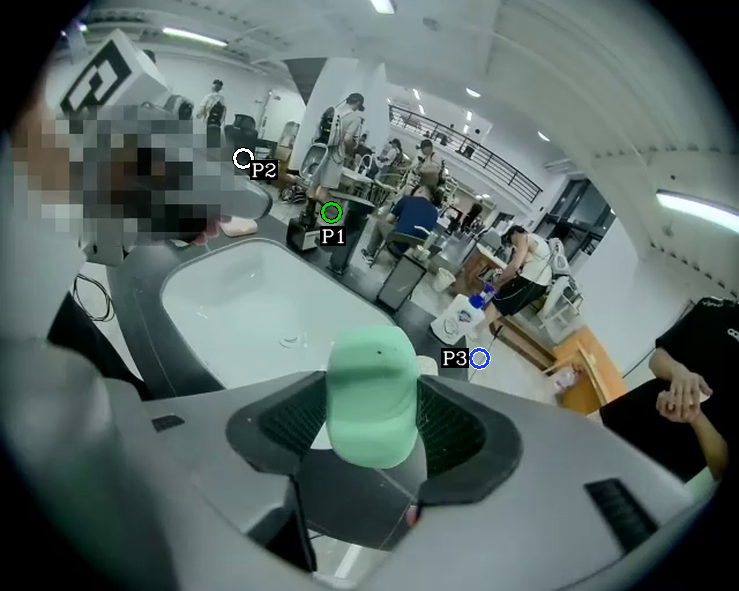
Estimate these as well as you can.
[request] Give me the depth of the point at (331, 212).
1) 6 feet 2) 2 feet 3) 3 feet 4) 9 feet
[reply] 4)
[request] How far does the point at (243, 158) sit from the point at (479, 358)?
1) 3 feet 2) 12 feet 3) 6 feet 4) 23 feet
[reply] 2)
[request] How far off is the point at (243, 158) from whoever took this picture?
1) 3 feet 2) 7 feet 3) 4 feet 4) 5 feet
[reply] 4)
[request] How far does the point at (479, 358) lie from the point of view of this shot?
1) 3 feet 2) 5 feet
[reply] 2)
